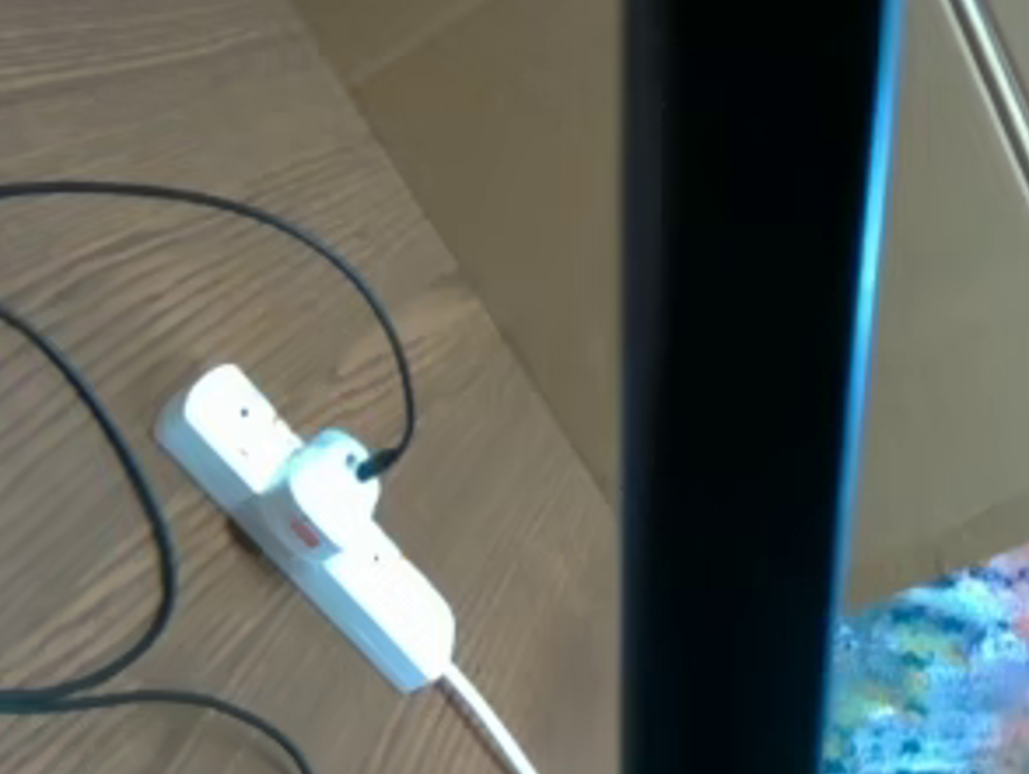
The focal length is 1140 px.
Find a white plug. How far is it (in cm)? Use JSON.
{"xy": [285, 485], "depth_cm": 55.7}
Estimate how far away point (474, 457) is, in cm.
83.9
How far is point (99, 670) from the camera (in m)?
0.475
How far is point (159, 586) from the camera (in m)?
0.522
